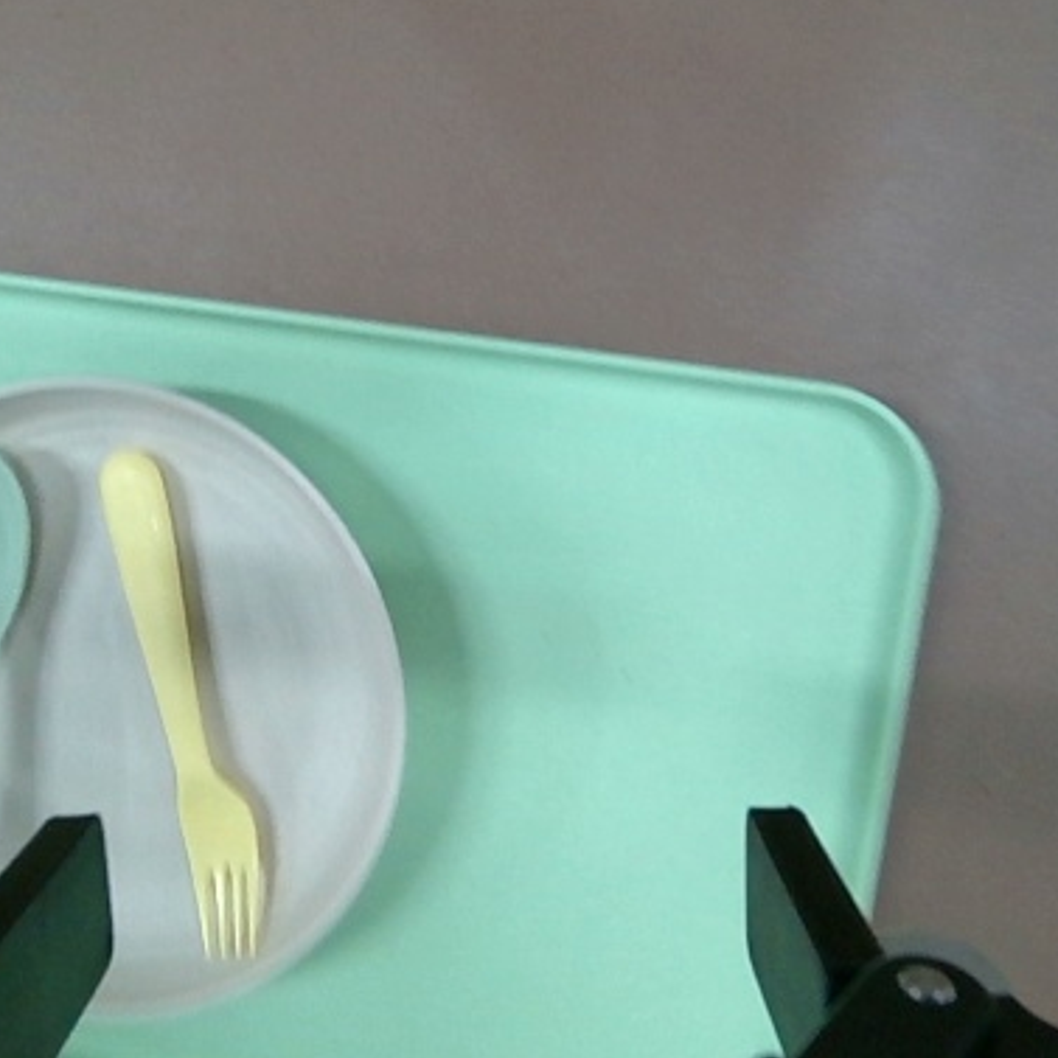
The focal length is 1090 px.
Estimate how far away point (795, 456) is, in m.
0.321
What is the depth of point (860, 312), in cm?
31.9
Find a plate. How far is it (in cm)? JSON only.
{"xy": [312, 686], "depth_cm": 34.2}
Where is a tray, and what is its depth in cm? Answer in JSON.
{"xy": [666, 655], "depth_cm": 33.0}
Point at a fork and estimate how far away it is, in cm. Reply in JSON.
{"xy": [178, 686], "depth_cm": 34.4}
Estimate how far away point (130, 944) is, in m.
0.351
